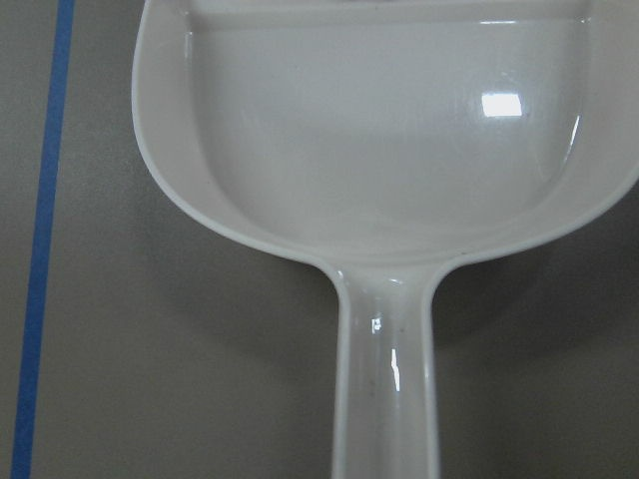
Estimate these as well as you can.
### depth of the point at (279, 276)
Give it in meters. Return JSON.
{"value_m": 0.229}

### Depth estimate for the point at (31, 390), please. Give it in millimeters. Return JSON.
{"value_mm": 230}

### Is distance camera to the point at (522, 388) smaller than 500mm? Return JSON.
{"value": true}

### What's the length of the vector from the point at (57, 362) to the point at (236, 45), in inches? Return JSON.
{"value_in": 7.5}

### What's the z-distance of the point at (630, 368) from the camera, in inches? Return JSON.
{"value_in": 8.1}

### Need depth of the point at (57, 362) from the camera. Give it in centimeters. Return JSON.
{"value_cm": 23.1}

